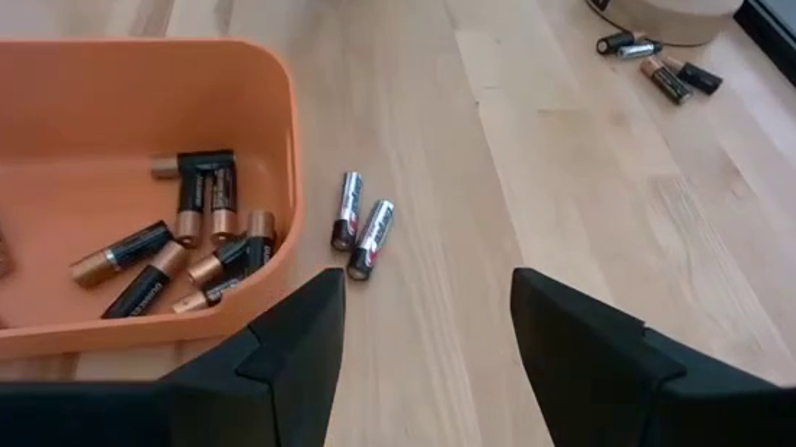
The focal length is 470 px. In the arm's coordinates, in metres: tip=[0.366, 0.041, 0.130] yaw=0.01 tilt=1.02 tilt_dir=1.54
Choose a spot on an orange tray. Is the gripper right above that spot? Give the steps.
Orange tray: at (94, 65)
Going straight down, the gripper lands at: (390, 422)
Offset right in the image ≈ -0.158 m
Offset up in the image ≈ 0.148 m
Image right, in the arm's axes = (cos(yaw), sin(yaw)) = (cos(0.01), sin(0.01)) = (1.000, 0.010)
Image up, in the arm's axes = (-sin(yaw), cos(yaw)) = (-0.010, 1.000)
Move = offset right × image right + offset up × image up = -0.158 × (1.000, 0.010) + 0.148 × (-0.010, 1.000) = (-0.159, 0.146) m
Target = tip + move = (0.366, 0.041) + (-0.159, 0.146) = (0.207, 0.187) m
Distance to move = √((-0.159)² + 0.146²) = 0.216 m
Lined up (within 0.02 m)? 0.216 ≥ 0.02, so no
